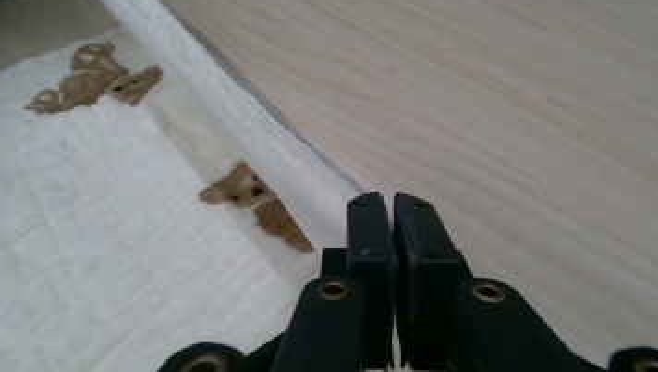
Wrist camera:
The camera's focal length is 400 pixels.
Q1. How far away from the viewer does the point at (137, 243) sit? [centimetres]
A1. 18.3 centimeters

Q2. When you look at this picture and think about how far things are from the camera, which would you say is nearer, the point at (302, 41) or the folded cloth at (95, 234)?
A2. The folded cloth at (95, 234)

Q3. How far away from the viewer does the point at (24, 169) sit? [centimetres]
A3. 21.8 centimeters

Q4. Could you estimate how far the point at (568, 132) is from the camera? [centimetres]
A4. 19.6 centimeters

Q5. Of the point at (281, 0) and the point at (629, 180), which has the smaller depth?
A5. The point at (629, 180)

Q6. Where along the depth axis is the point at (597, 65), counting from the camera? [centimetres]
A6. 22.4 centimeters

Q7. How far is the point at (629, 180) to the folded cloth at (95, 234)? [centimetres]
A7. 24.5 centimeters

